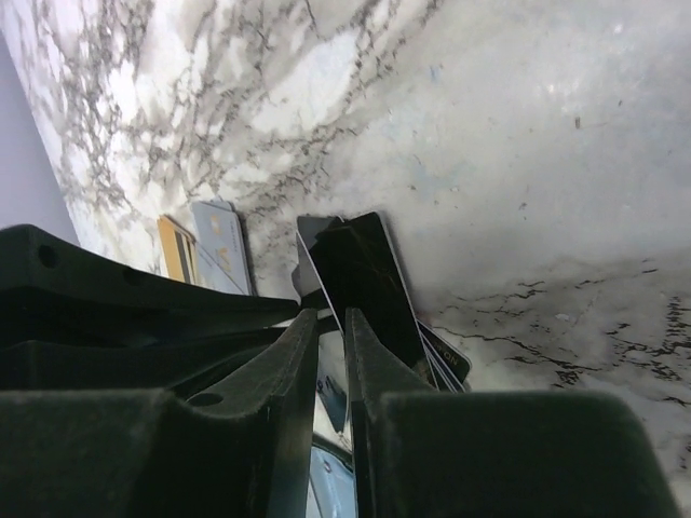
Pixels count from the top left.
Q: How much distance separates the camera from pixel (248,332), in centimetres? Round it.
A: around 18 centimetres
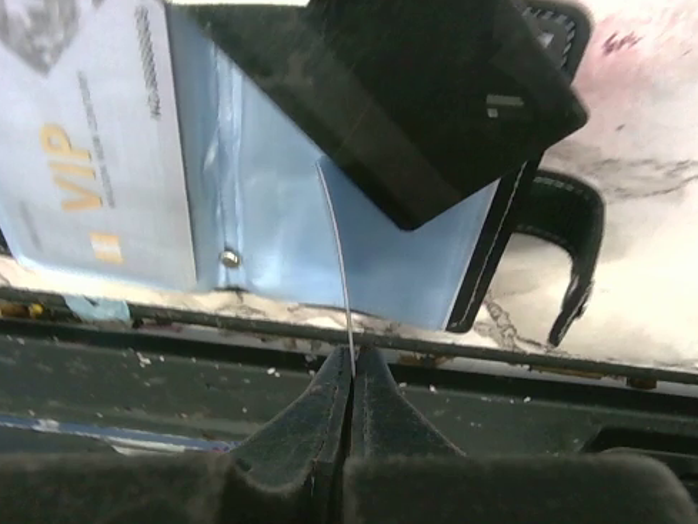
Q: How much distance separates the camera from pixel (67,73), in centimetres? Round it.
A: around 13 centimetres
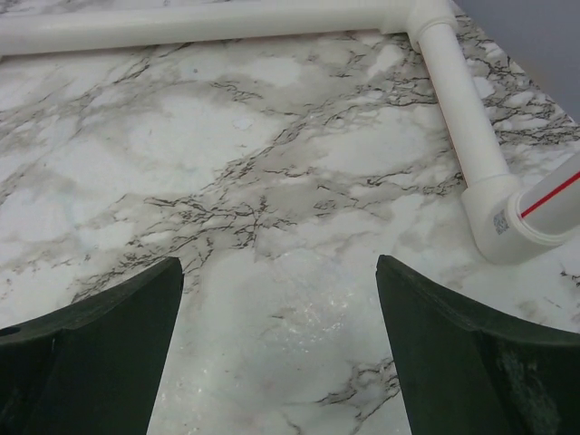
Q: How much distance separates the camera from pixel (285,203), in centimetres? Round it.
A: around 23 centimetres
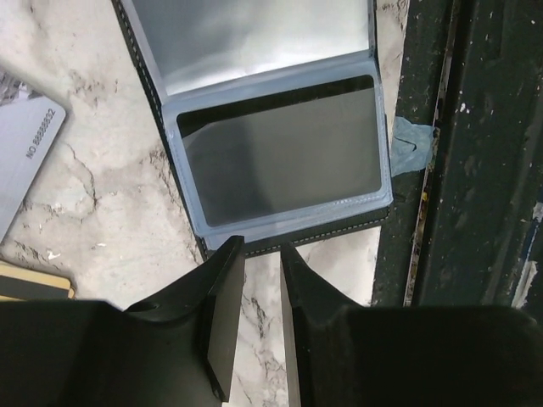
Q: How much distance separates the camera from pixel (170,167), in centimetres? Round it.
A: around 16 centimetres
